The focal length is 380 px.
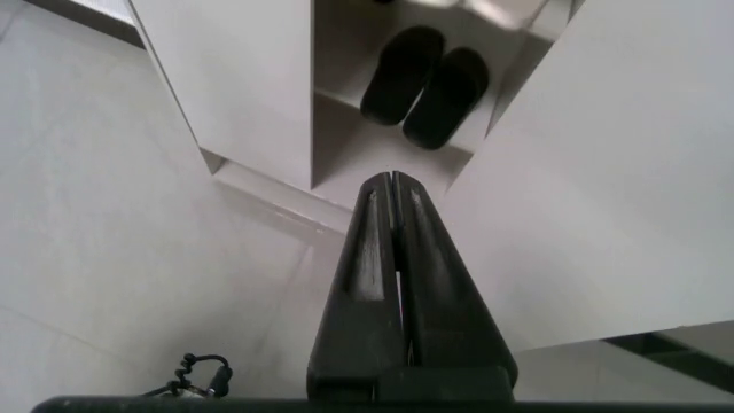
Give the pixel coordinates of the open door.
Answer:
(607,172)

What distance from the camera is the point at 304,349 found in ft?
2.621

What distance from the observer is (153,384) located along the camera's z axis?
76.8 centimetres

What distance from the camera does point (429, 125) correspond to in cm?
55.6

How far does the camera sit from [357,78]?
0.607 m

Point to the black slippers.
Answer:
[424, 78]
